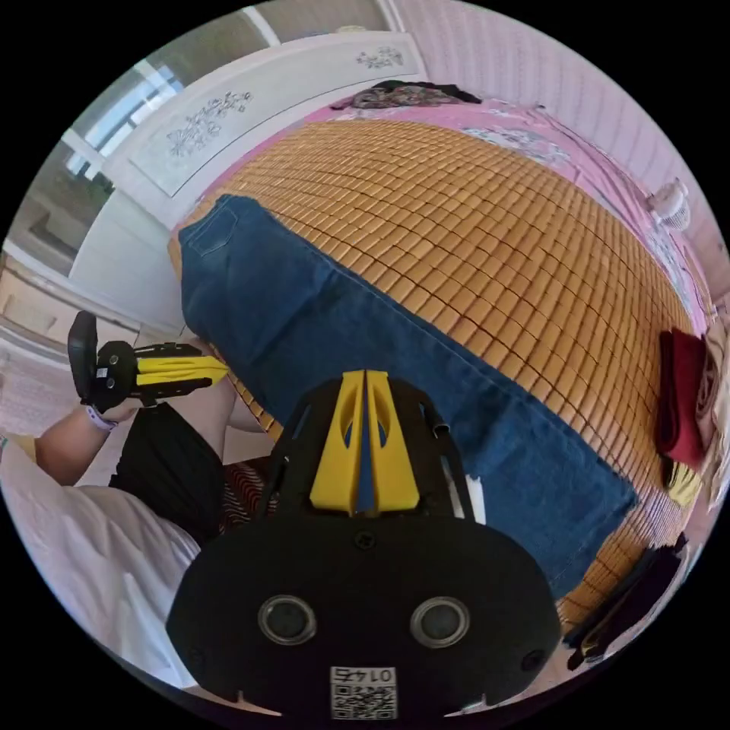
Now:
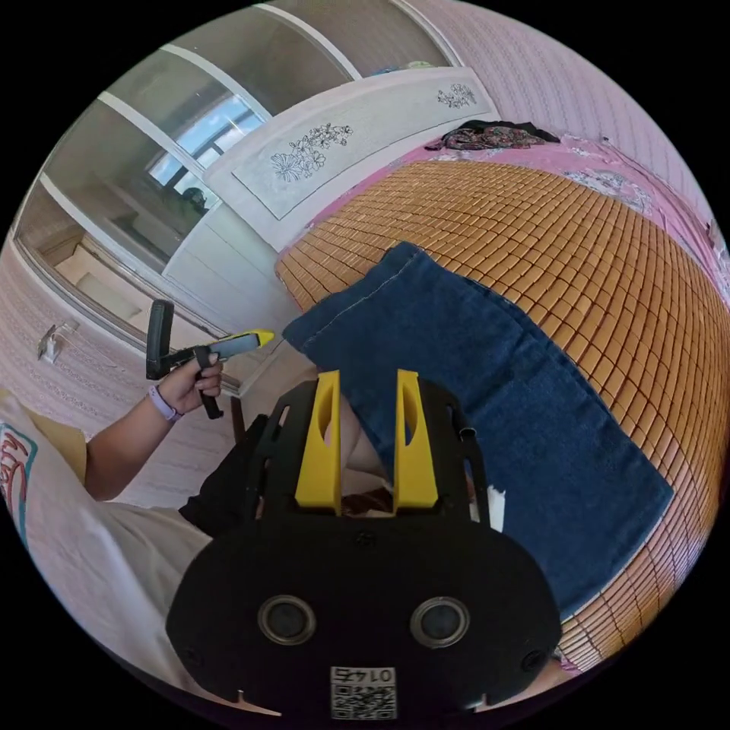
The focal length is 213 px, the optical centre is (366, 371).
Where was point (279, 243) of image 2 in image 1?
[171, 221]
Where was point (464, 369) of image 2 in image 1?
[282, 333]
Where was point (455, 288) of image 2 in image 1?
[290, 251]
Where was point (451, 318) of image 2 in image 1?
[279, 282]
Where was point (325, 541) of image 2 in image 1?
on the gripper
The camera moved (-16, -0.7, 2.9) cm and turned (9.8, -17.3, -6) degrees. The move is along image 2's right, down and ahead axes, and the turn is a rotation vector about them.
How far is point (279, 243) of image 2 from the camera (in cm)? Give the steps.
In image 1: (171, 221)
Lens distortion: too large to triangulate
Depth by eye ~ 87.4 cm
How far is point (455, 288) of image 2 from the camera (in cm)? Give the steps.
In image 1: (290, 251)
Lens distortion: too large to triangulate
Depth by eye ~ 33.3 cm
